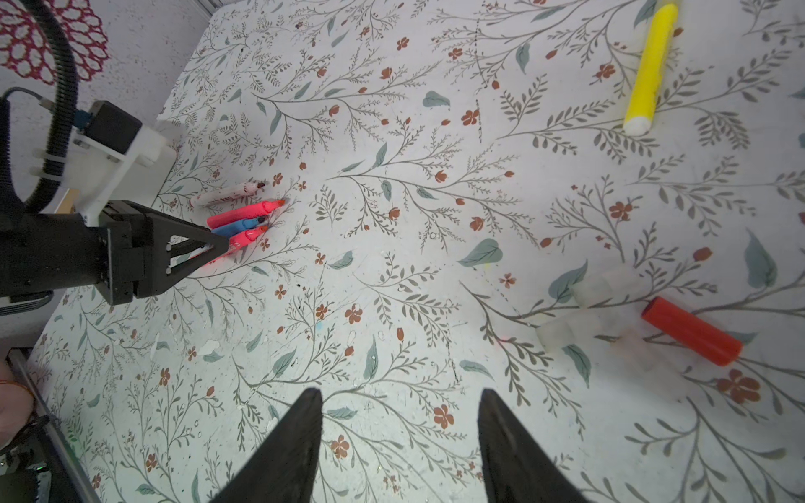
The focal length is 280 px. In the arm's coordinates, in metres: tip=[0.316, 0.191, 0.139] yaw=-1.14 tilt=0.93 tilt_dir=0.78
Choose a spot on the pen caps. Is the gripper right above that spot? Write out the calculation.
Pen caps: pixel (605, 287)
Where the gripper would land: (468, 384)
Error right in the image ~ 0.093 m
Error up in the image ~ 0.053 m
Image right, in the arm's axes = (cos(yaw), sin(yaw)) = (cos(-1.14), sin(-1.14)) = (0.418, -0.909)
Image up, in the arm's axes = (-sin(yaw), cos(yaw)) = (0.909, 0.418)
Move = error right * image right + error up * image up = 0.093 * (0.418, -0.909) + 0.053 * (0.909, 0.418) = (0.087, -0.062) m
Target = tip + move = (0.316, 0.191) + (0.087, -0.062) = (0.403, 0.129) m
Distance to move = sqrt(0.087**2 + (-0.062)**2) = 0.107 m
Lined up (within 0.02 m)? 0.107 >= 0.02, so no
